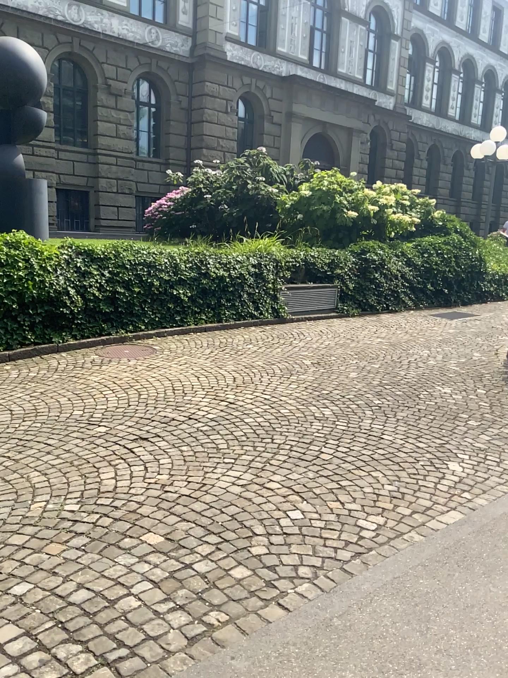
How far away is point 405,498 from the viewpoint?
3414mm

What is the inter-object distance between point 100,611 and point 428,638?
4.12ft

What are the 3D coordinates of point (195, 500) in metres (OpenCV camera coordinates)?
(-0.33, 0.96, 3.20)

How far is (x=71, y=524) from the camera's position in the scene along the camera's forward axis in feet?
9.51

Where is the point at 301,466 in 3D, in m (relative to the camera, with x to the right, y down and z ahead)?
(0.33, 0.91, 3.81)

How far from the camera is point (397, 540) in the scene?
9.50 ft

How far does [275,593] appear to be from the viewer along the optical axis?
2.37 m

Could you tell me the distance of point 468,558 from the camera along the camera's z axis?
2.74 metres

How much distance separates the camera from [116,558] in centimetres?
256

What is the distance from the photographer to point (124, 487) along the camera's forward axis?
3.40 meters

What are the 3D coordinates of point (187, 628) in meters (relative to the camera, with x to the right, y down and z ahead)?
(-0.24, 1.11, 2.11)

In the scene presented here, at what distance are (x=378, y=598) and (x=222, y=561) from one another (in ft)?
2.32

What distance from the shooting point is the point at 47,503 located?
125 inches

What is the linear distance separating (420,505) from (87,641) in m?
2.06

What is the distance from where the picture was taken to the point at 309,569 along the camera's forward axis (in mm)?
2566
